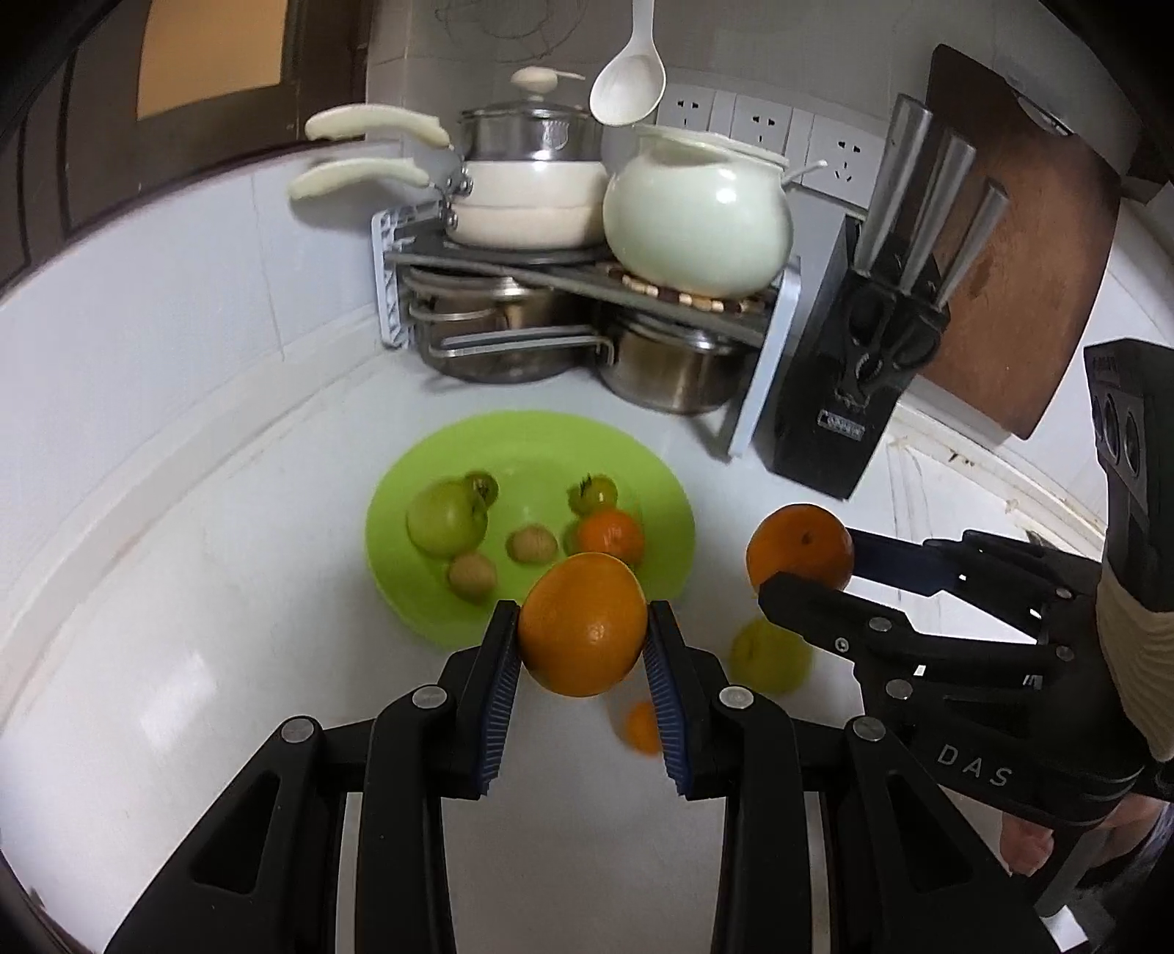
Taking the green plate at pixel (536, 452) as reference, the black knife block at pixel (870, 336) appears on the right side in the photo.
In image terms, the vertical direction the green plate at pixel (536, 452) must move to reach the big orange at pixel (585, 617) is down.
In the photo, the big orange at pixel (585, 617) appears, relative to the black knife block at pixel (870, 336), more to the left.
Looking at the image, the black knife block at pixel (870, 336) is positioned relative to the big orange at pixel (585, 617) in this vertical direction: up.
